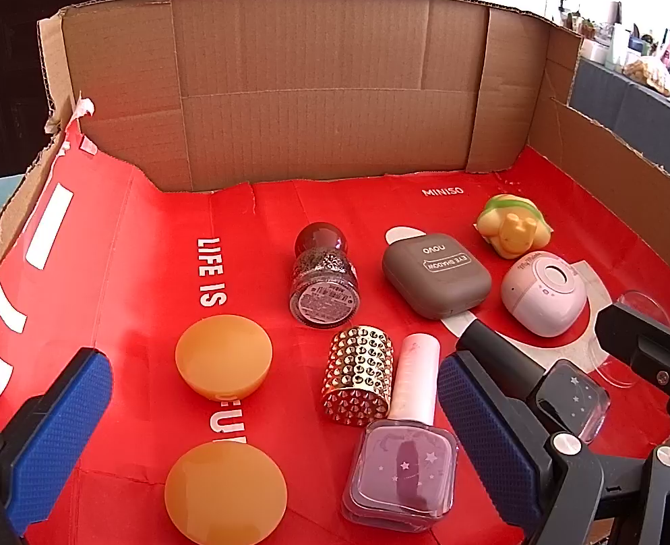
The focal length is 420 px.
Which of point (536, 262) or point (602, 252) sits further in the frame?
point (602, 252)

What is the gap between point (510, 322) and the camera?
0.661 feet

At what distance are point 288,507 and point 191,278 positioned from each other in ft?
0.411

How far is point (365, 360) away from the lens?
0.148 meters

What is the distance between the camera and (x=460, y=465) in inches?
5.60

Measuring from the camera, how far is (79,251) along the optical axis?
168mm

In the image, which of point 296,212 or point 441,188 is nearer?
point 296,212

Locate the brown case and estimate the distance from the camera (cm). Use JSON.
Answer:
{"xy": [436, 273], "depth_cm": 19.4}

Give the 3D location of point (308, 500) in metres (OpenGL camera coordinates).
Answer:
(-0.006, -0.079, -0.128)

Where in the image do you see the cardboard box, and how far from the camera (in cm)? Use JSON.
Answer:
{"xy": [323, 91], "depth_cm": 25.0}

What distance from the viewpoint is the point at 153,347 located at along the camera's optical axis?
0.545ft

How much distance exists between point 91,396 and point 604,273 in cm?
29.1

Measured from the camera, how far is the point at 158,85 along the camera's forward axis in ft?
0.703

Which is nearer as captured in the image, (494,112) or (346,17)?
(346,17)

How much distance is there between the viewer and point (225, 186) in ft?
0.894

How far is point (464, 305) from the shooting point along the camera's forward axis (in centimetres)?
19.4

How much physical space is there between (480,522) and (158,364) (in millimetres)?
142

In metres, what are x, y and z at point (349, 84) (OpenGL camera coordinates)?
(0.012, 0.121, -0.252)

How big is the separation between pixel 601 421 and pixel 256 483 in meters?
0.135
